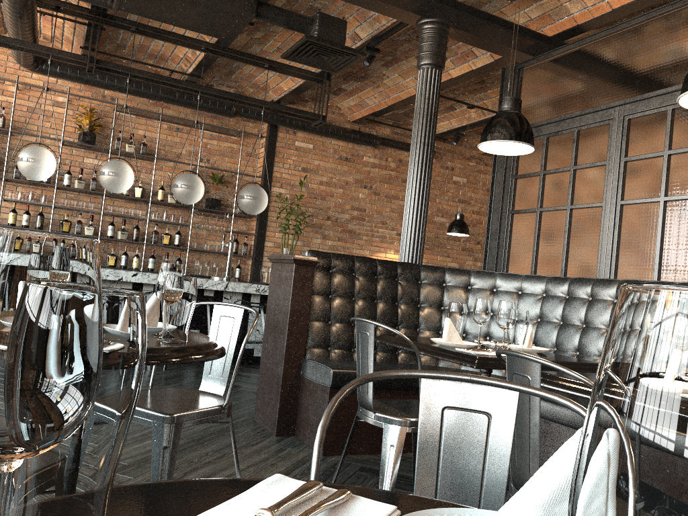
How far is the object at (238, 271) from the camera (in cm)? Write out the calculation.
Edges: (238, 262), (238, 281)
True size: about 27.3 cm
Size in the image = 281 - 262 = 19 px
Focal length: about 600 px
Distance = focal length * true size / size in the image = 600 * 27.3 / 19 = 862.1 cm
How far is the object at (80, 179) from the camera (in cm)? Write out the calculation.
Edges: (81, 167), (81, 189)
True size: about 27.6 cm
Size in the image = 189 - 167 = 22 px
Distance = focal length * true size / size in the image = 600 * 27.6 / 22 = 752.7 cm
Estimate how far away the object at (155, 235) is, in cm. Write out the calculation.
Edges: (157, 223), (154, 244)
True size: about 28.1 cm
Size in the image = sqrt((157 - 154)^2 + (244 - 223)^2) = 21 px
Distance = focal length * true size / size in the image = 600 * 28.1 / 21 = 802.9 cm
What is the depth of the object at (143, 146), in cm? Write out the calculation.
Edges: (144, 135), (142, 155)
True size: about 26.1 cm
Size in the image = sqrt((144 - 142)^2 + (155 - 135)^2) = 20 px
Distance = focal length * true size / size in the image = 600 * 26.1 / 20 = 783.0 cm
